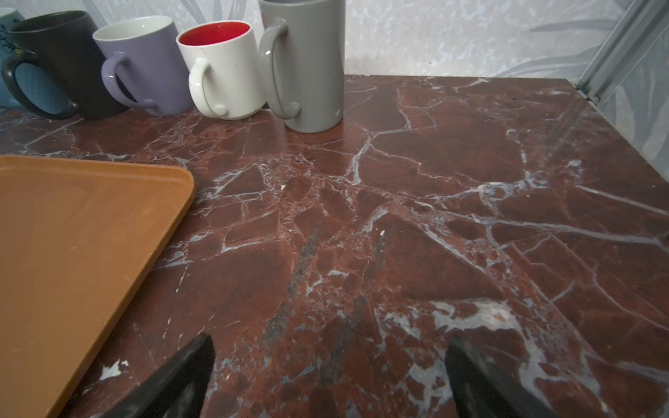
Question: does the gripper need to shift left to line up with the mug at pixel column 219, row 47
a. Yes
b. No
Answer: a

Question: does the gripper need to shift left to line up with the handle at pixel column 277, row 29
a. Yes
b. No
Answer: a

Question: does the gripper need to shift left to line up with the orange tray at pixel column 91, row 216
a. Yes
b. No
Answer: a

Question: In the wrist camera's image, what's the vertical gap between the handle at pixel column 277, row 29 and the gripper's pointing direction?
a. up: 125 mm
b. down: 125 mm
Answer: a

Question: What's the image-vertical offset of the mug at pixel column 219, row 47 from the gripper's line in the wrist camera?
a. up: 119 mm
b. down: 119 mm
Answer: a

